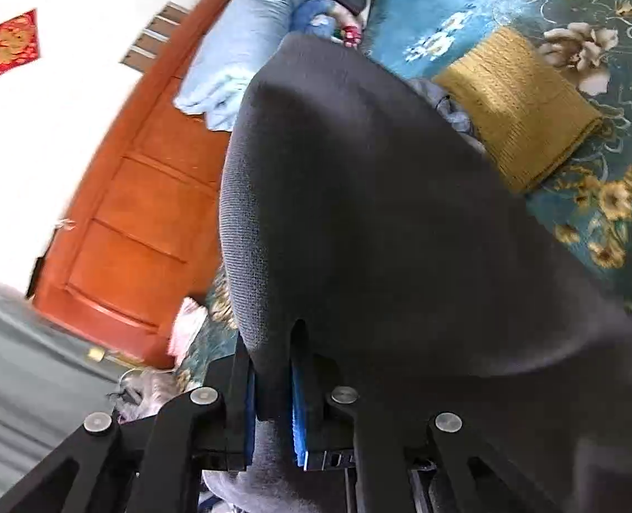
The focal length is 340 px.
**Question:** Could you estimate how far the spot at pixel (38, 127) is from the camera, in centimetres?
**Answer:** About 99.6 cm.

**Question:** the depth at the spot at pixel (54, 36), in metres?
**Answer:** About 0.963 m.

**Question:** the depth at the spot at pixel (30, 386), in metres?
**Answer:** About 1.012 m.

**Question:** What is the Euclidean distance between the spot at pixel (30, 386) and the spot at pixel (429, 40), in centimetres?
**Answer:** About 187.5 cm.

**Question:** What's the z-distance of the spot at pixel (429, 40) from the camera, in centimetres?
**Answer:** About 64.3 cm.

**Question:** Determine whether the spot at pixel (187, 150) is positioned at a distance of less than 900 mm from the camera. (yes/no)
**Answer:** No.

